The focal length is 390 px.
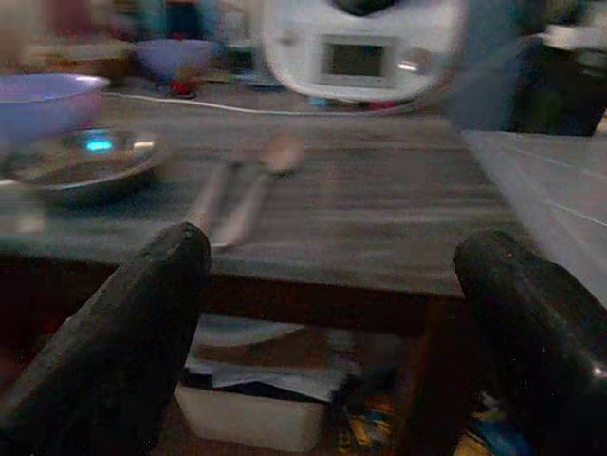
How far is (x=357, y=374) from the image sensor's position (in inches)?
27.24

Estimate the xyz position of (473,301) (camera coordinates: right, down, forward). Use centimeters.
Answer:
(4.0, 1.9, 8.8)

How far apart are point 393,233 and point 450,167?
152 mm

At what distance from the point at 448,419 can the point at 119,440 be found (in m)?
0.341

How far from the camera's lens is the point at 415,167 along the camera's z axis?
393 millimetres

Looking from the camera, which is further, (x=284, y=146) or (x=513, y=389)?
(x=284, y=146)

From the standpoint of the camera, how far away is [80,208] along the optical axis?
304 millimetres

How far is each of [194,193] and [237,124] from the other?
0.664 ft

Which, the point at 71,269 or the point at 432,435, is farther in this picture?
the point at 432,435

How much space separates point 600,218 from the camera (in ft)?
0.980

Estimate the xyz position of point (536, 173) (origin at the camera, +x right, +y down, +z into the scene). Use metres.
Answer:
(0.235, -0.046, 0.380)

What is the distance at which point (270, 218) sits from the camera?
0.300 metres

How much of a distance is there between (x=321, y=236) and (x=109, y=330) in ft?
0.742

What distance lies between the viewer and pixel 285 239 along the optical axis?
276mm

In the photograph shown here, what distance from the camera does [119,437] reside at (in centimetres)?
6.0

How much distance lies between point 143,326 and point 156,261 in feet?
0.048

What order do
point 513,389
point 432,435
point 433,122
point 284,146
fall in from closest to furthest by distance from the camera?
1. point 513,389
2. point 432,435
3. point 284,146
4. point 433,122

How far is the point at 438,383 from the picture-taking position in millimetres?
303

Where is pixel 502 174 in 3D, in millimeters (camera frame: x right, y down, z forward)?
(200, -45, 378)

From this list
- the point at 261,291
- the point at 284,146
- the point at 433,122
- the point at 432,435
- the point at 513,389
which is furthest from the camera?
the point at 433,122

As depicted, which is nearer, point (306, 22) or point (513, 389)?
point (513, 389)

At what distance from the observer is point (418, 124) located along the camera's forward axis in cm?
51.3

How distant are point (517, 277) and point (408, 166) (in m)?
0.334
